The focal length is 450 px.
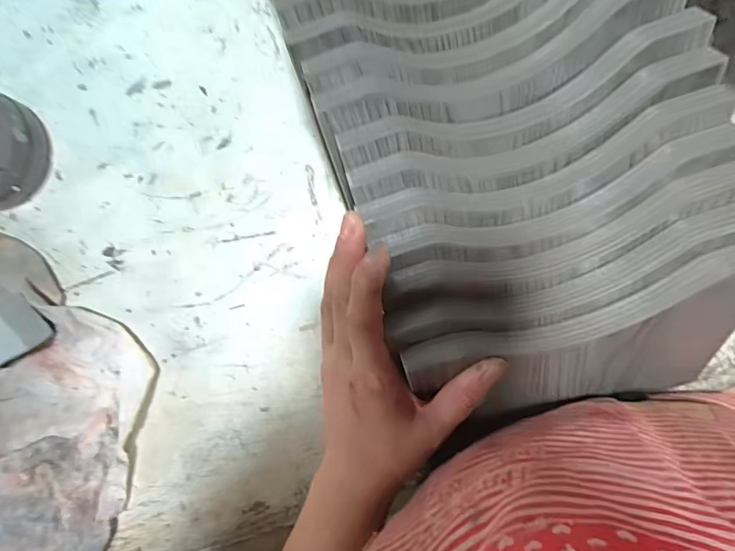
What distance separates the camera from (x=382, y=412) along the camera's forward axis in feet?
0.808

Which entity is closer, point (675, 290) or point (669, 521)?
point (669, 521)

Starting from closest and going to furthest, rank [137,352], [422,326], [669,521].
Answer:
1. [669,521]
2. [422,326]
3. [137,352]

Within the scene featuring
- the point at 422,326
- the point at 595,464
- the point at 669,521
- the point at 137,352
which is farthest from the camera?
the point at 137,352

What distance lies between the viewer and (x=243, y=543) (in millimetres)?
363

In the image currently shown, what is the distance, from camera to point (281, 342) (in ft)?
1.169

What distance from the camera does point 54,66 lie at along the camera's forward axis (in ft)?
1.168

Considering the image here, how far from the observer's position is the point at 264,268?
358 mm

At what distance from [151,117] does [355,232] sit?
0.784 feet

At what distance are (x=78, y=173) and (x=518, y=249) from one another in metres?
0.342

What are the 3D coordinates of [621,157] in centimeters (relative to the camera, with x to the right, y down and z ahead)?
(13.1, -6.1, 24.1)

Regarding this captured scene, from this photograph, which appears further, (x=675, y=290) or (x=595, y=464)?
(x=675, y=290)

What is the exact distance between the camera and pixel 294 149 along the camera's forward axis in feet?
1.162

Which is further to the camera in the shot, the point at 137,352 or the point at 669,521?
the point at 137,352

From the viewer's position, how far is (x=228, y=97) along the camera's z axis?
357 mm

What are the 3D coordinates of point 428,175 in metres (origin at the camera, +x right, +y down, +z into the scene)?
(0.031, -0.052, 0.239)

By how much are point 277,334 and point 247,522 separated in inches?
6.02

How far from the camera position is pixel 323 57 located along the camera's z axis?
23.3 centimetres

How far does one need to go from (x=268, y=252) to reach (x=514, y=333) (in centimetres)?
19.8

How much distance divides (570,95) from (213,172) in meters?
0.257

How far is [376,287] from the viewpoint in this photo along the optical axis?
219 millimetres

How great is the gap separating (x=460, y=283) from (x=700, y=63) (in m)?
0.157

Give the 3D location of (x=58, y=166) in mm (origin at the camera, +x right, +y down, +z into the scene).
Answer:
(-253, -90, 360)
